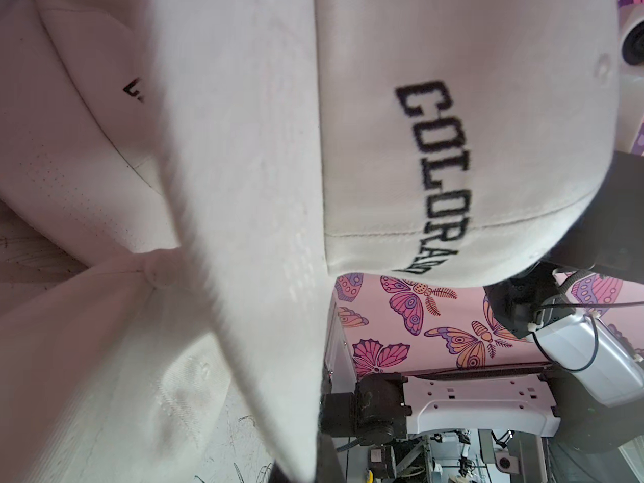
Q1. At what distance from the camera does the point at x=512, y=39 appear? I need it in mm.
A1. 76 millimeters

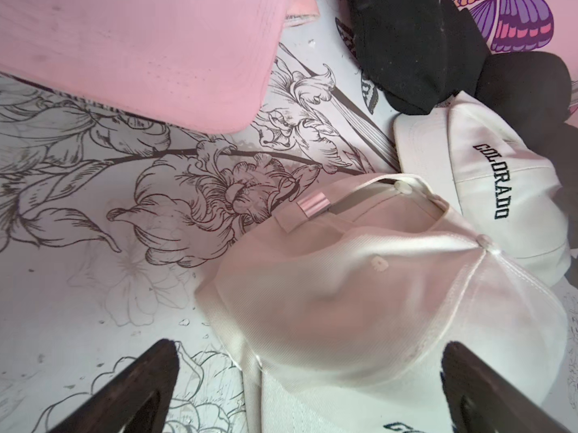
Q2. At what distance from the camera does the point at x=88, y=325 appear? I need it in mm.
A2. 143 millimeters

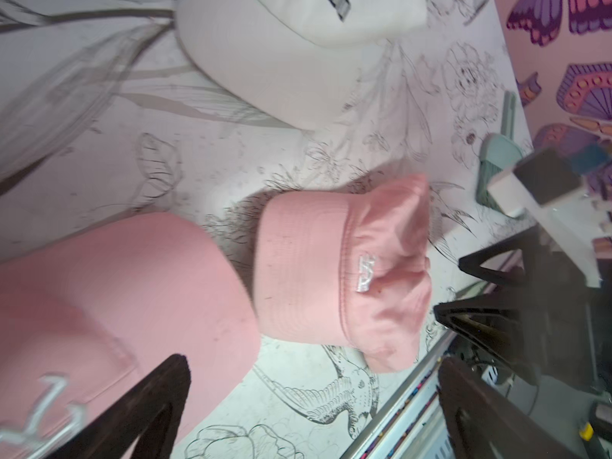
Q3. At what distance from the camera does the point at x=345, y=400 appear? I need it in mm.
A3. 283 millimeters

